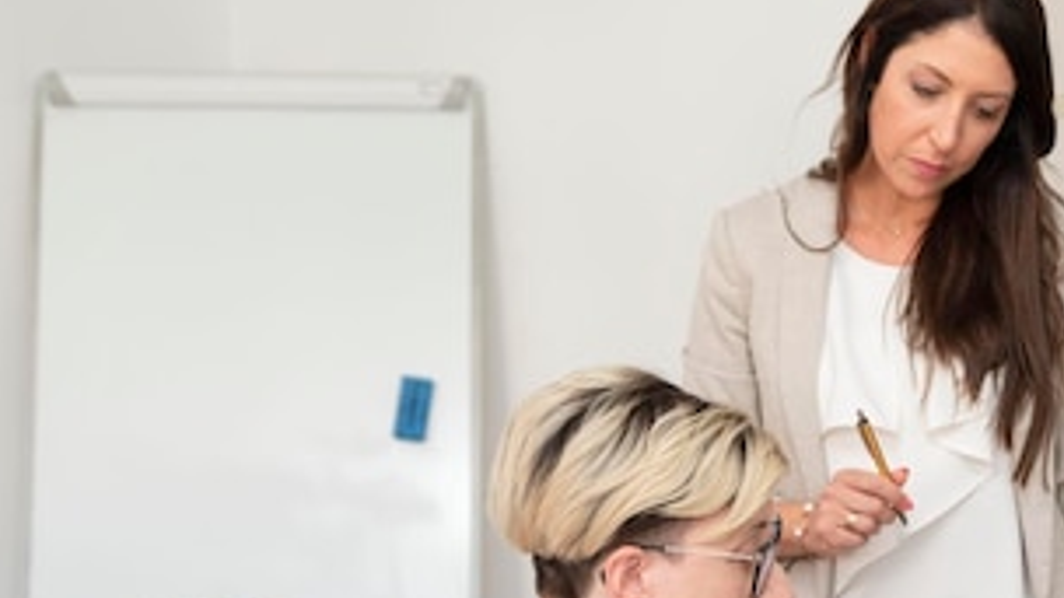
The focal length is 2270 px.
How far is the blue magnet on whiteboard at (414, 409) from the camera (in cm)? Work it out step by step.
Opposite edges: (418, 375), (408, 443)
Actual span ≈ 11.5 cm
Span in pixels = √((418 - 408)² + (443 - 375)²) = 69 px
Distance from the camera = focal length · actual span / span in pixels = 2270 · 11.5 / 69 = 378.3 cm
